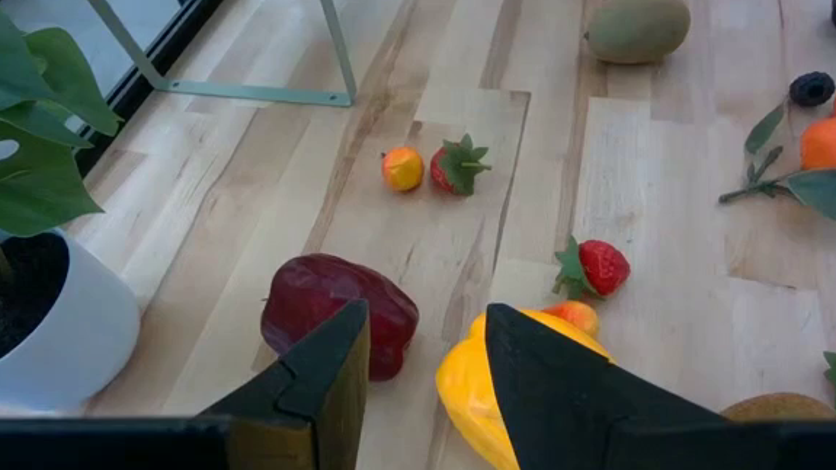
> Would the right arm have the shorter reach to the potted plant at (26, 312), if arms stood at the photo's left and right edges?
A. yes B. no
B. no
> If a robot asked for the item further left, in the camera's view, chose wrongly, which did it take, the yellow fruit at (402, 168) or the potted plant?
A. the potted plant B. the yellow fruit
B. the yellow fruit
